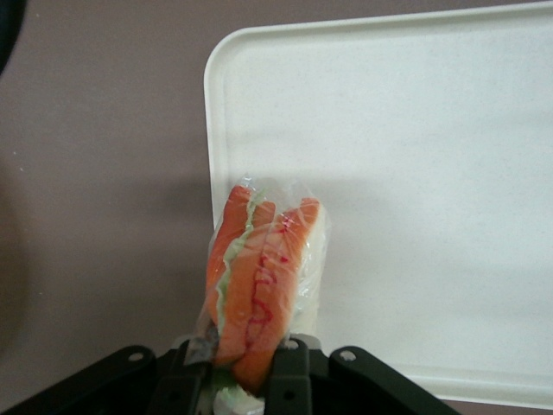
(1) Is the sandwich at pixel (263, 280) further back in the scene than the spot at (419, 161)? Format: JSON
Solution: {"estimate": false}
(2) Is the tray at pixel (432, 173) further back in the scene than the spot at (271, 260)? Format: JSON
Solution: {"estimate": true}
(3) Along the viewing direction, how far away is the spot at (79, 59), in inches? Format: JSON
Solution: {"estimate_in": 10.0}
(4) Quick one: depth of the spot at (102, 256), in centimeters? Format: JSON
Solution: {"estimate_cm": 29.0}
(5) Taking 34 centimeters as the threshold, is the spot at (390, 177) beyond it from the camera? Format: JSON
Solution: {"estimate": false}
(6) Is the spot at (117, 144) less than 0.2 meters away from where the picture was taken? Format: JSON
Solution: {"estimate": false}
